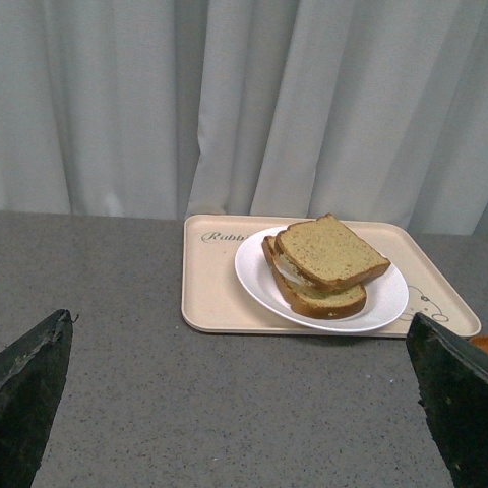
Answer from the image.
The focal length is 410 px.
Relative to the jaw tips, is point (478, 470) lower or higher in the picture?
lower

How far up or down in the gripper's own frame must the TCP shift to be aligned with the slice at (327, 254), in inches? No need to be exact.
down 8 in

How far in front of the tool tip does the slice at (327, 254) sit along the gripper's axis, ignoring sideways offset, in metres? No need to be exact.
approximately 0.36 m

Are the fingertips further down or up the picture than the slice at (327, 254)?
down

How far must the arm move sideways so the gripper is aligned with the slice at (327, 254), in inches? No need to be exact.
right 6 in

